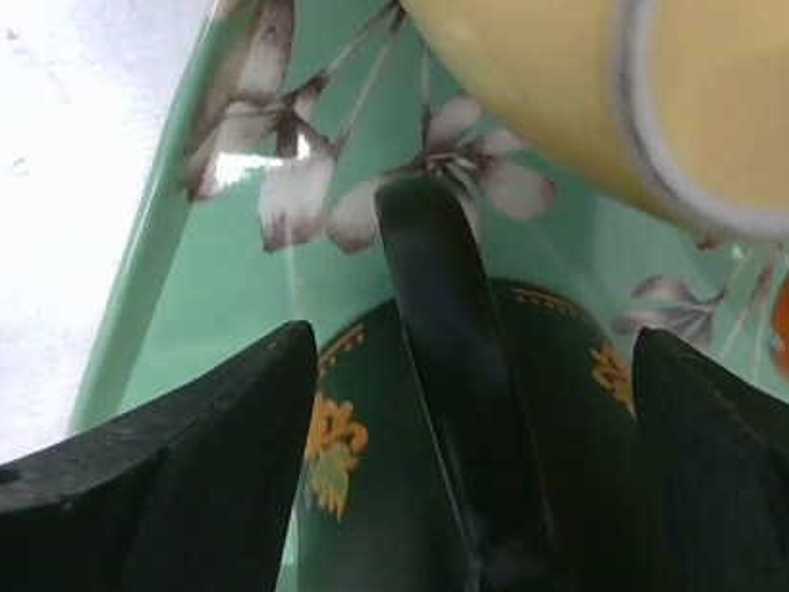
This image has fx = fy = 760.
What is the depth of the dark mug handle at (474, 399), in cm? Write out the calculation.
Physical size ≈ 1.6 cm
Edge pixels: (425, 412), (520, 388)
Size in pixels = √((520 - 425)² + (412 - 388)²) = 98 px
Distance from the camera = focal length · physical size / size in pixels = 760 · 1.6 / 98 = 12.4 cm
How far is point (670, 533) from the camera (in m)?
0.12
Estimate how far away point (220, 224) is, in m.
0.18
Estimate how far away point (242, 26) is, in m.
0.15
